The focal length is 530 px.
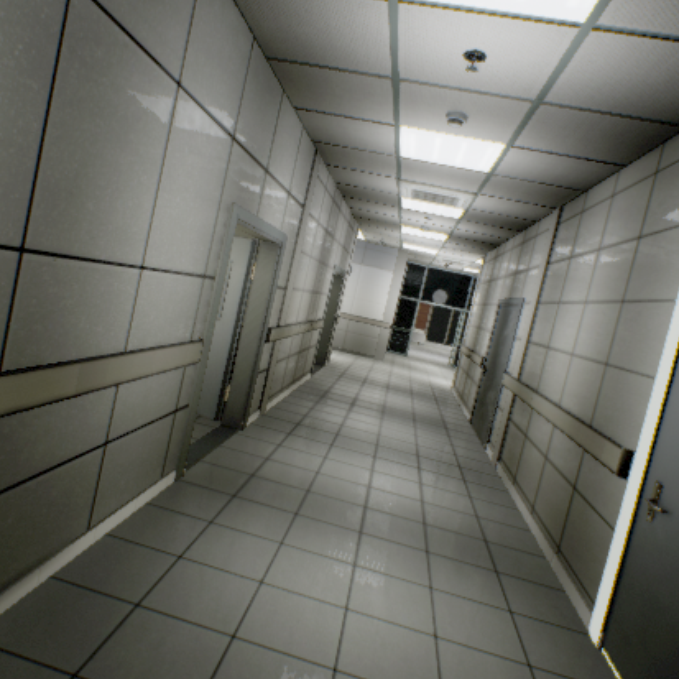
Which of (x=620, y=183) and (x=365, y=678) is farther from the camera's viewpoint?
(x=620, y=183)

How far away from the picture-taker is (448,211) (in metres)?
8.12

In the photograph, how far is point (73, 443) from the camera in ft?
8.49

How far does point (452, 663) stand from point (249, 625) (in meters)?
1.05

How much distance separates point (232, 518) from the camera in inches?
146

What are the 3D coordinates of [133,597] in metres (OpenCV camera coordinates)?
(-1.03, 1.28, 2.64)

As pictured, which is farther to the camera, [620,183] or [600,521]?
[620,183]

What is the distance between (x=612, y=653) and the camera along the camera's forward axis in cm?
306

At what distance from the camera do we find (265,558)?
3.30 meters

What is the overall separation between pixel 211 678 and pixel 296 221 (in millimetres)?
4768

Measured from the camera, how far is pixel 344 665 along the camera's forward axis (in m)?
2.54

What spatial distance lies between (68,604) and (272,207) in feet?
11.8

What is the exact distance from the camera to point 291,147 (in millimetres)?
5161

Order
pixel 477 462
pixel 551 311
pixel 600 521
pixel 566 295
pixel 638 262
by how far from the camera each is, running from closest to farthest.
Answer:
pixel 600 521, pixel 638 262, pixel 566 295, pixel 551 311, pixel 477 462

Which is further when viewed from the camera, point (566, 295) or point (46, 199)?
point (566, 295)

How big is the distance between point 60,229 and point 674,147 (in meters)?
3.95

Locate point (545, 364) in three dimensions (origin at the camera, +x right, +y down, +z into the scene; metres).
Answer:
(2.16, 0.25, 5.64)

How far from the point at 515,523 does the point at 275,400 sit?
3497 mm

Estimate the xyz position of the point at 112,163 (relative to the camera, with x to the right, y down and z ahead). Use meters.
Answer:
(-1.04, -0.81, 2.34)

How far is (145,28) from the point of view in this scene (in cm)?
233

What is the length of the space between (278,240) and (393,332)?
13495 mm

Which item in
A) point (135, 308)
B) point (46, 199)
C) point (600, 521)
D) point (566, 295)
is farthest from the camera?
point (566, 295)

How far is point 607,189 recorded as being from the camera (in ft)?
16.1
